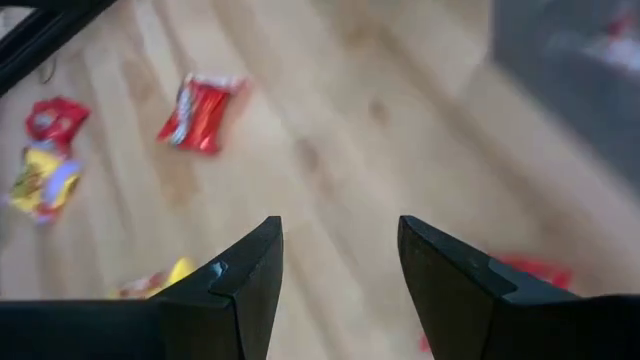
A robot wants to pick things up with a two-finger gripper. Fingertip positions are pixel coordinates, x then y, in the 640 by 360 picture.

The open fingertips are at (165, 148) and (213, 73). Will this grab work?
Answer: Yes

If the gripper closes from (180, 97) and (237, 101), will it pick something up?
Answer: Yes

